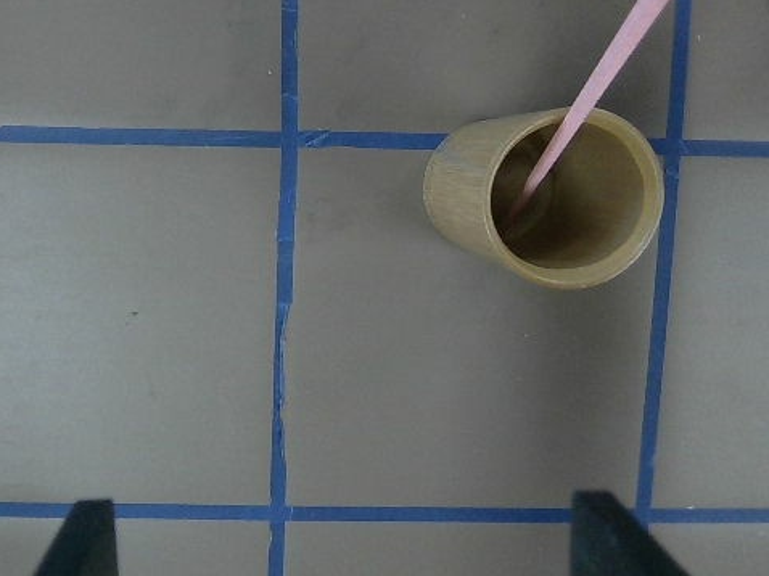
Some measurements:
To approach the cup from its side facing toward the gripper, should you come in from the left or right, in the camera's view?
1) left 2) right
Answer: 1) left
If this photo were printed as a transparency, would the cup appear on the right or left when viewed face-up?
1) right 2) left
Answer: 1) right
